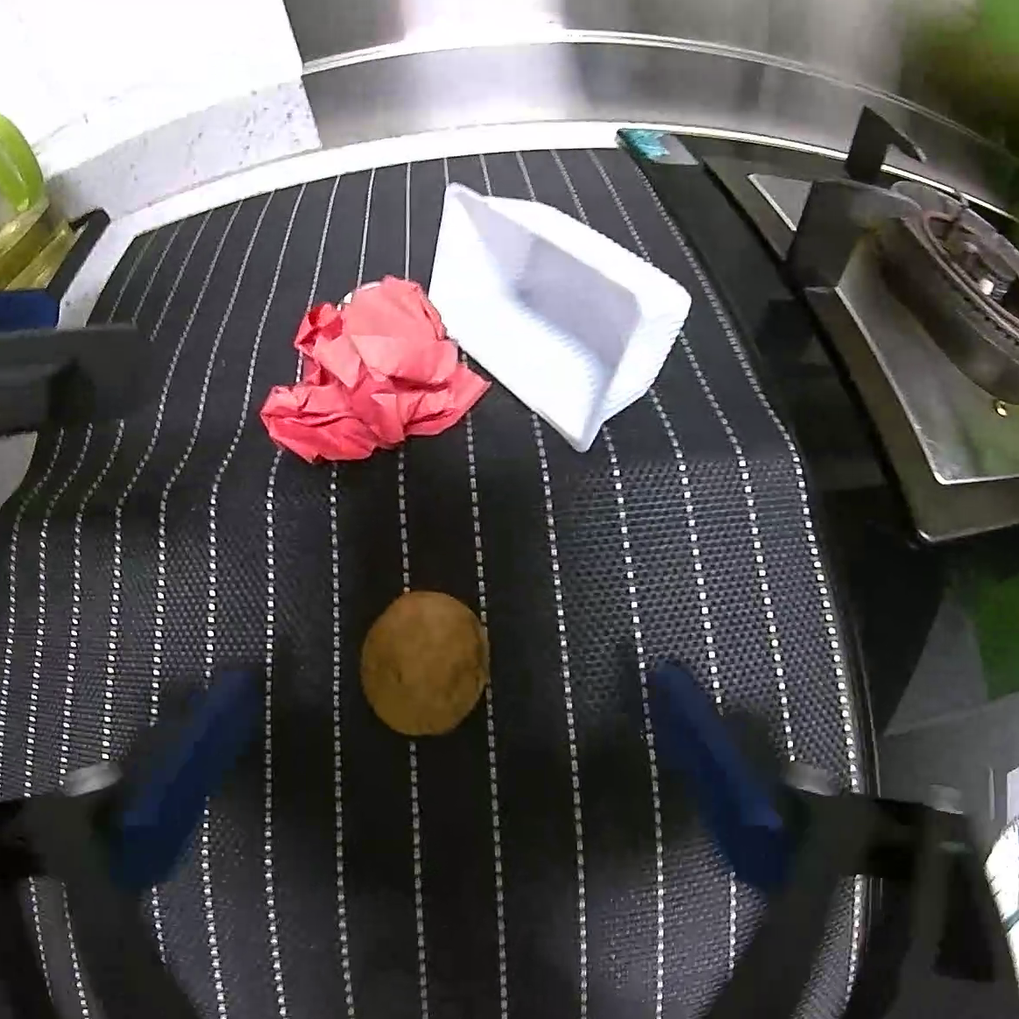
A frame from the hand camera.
### Tell me the width of the brown round fruit at (x=424, y=669) in the real world.
32 millimeters

